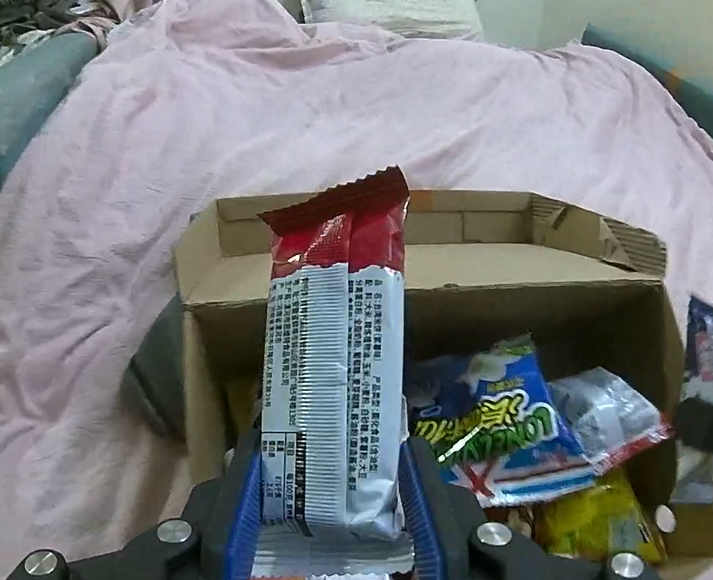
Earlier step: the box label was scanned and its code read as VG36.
Question: Work out how far point (500,239) is from the camera's viewpoint. Give it in cm. Spell it out.
Answer: Forty centimetres.

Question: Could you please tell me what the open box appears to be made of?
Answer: Brown cardboard

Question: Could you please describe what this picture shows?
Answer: A gripper holds a red and white wrapped packet in front of an open box containing other colourful packets, all on a pale pink cloth.

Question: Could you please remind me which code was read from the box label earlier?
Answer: VG36

Question: Point (367,30) farther than the red-and-white snack packet at (333,361) by in cm? Spell it out.
Answer: Eighty-nine centimetres.

Question: How much farther from the camera is point (456,141) than the pink bedspread at (94,169) in cm? Spell it out.
Answer: Twenty-two centimetres.

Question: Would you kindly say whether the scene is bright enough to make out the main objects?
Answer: Yes, it is bright enough

